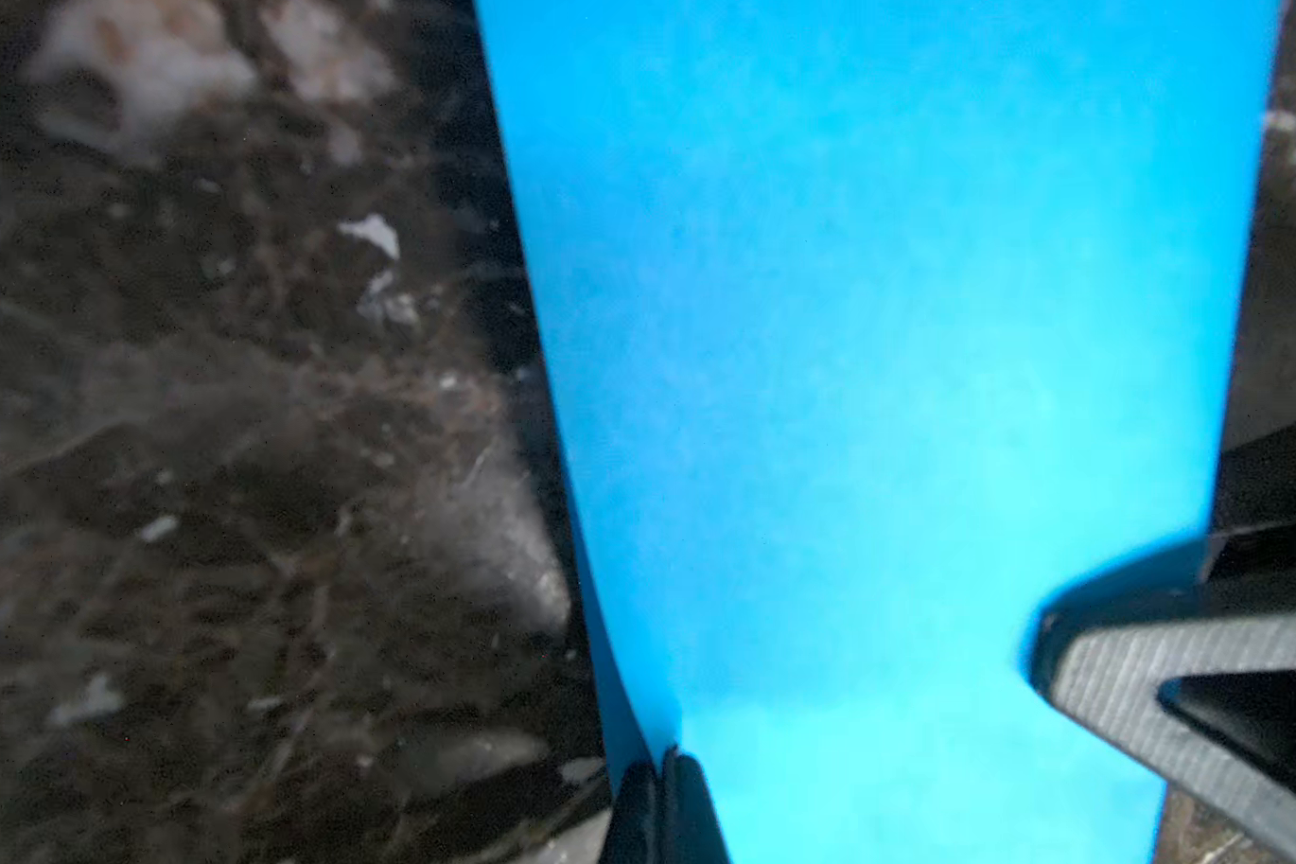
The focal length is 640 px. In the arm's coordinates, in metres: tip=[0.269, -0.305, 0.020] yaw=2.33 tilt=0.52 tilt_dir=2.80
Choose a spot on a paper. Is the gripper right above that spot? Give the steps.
Paper: at (839, 317)
Spot straight below the gripper: (636, 762)
Gap right in the image ≈ 0.022 m
Gap up in the image ≈ 0.065 m
Image right, in the arm's axes = (cos(yaw), sin(yaw)) = (cos(2.33), sin(2.33)) = (-0.688, 0.725)
Image up, in the arm's axes = (-sin(yaw), cos(yaw)) = (-0.725, -0.688)
Move = gap right · image right + gap up · image up = 0.022 · (-0.688, 0.725) + 0.065 · (-0.725, -0.688) = (-0.062, -0.029) m
New position = tip + move = (0.269, -0.305) + (-0.062, -0.029) = (0.207, -0.334) m
Length of the move = √((-0.062)² + (-0.029)²) = 0.068 m
Lined up (within 0.02 m)? 0.068 ≥ 0.02, so no
